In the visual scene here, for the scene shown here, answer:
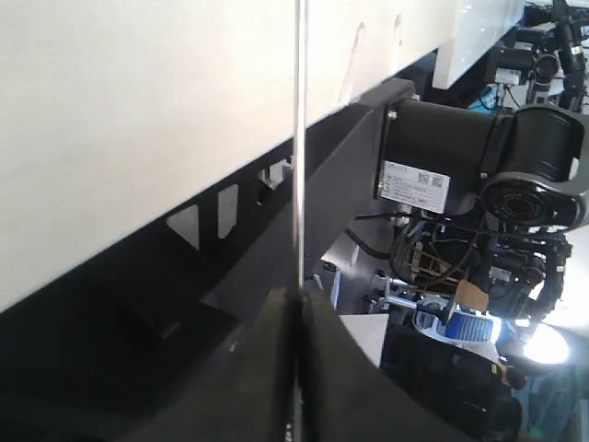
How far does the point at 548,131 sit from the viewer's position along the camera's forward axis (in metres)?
0.383

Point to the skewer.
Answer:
(296, 138)

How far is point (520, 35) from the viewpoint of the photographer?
5.392ft

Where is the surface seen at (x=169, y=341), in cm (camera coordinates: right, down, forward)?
(-6.6, 7.5, 24.3)

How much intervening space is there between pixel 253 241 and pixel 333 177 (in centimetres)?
8.9

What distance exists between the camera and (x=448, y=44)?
0.732 metres

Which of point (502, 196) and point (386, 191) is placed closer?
point (502, 196)

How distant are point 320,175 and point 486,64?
1.107 metres

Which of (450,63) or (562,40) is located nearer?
(450,63)

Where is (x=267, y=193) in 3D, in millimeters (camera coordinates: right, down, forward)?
(-22, -6, 396)

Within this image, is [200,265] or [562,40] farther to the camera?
[562,40]

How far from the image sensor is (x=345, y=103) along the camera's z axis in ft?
1.238

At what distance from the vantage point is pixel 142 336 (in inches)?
9.60

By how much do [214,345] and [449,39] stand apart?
62.9 cm

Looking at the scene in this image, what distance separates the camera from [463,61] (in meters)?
0.848

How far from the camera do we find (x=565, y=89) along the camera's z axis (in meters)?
1.341

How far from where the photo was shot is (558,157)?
0.371m

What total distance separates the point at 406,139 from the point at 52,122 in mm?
317
